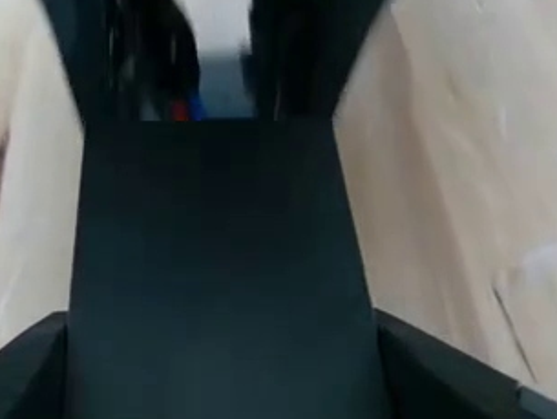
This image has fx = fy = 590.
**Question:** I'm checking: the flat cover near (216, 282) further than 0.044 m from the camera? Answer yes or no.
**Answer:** Yes

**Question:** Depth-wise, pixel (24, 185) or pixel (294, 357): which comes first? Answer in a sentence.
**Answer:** That's pixel (294, 357).

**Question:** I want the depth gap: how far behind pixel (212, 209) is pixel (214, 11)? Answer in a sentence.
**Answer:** It's 0.117 m farther away.

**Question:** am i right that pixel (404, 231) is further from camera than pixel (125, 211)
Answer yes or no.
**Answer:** Yes

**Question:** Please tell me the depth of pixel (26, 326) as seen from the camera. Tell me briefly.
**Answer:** Maybe 0.147 m.

